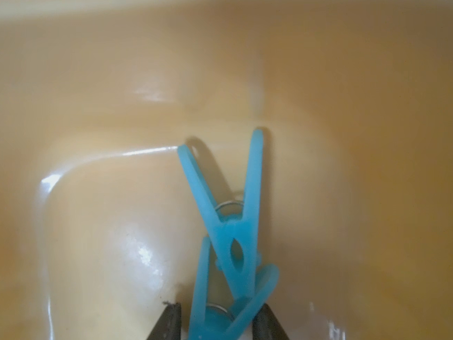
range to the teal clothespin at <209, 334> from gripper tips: 1.2 centimeters
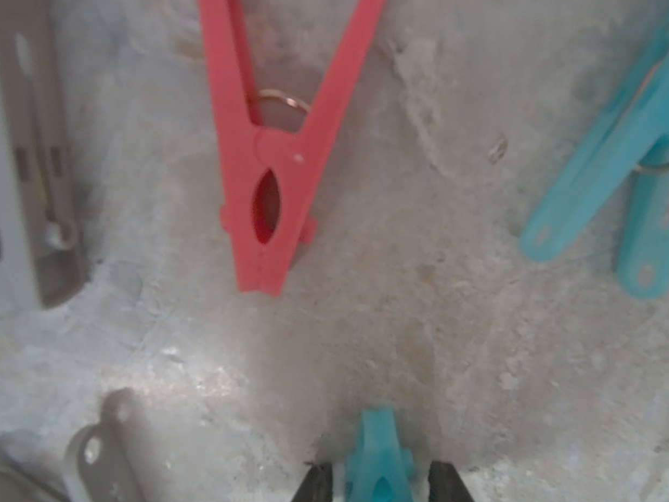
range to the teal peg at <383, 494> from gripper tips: 1.1 centimeters
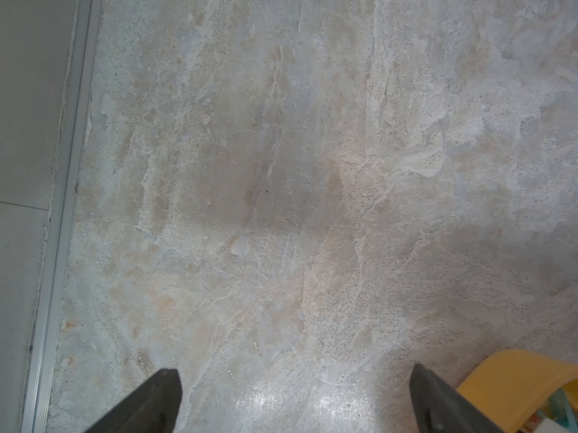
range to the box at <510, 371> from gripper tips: 17.7 centimeters
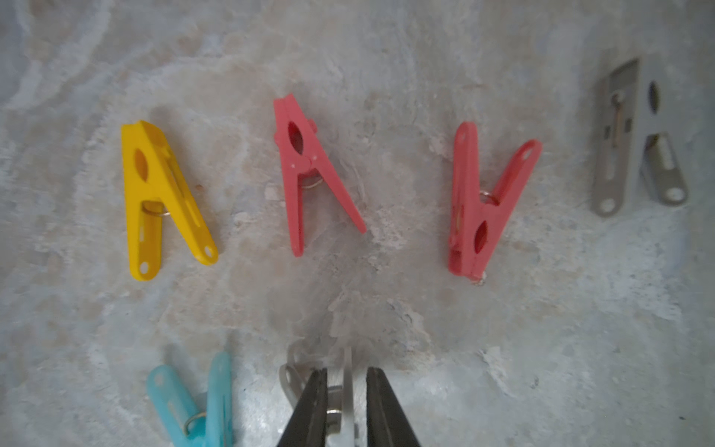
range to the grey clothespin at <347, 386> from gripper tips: 1.1 centimeters
